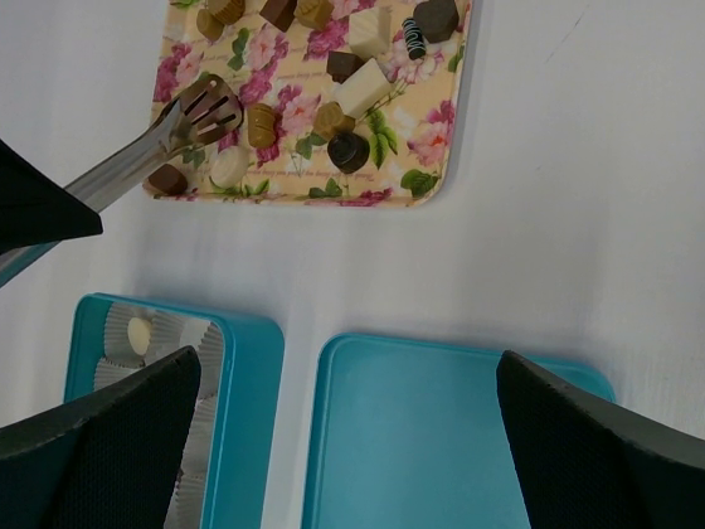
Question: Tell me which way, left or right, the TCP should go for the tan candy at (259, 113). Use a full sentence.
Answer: To grasp the tan candy at (259, 113), the jaws have to slide left.

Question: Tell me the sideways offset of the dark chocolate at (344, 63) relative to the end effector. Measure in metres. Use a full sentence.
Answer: The TCP must translate sideways to align with the dark chocolate at (344, 63), by 0.006 metres to the left.

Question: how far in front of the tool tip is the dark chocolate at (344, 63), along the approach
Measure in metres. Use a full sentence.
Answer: Along where the gripper points, the separation between its tips and the dark chocolate at (344, 63) is 0.256 metres.

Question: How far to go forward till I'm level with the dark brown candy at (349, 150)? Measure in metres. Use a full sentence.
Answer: Counting only the direction the gripper points, the dark brown candy at (349, 150) is ahead of the jaw tips by 0.209 metres.

